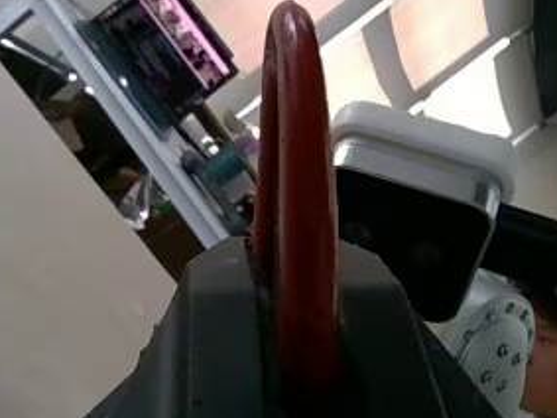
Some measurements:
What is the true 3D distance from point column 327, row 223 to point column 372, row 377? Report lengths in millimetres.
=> ~14 mm
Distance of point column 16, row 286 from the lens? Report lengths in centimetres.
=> ~39.9 cm
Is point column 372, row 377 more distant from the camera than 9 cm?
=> nope
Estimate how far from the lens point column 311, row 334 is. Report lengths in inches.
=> ~2.7 in
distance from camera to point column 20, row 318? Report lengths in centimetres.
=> ~38.0 cm
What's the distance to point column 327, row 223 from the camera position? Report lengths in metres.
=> ~0.070 m
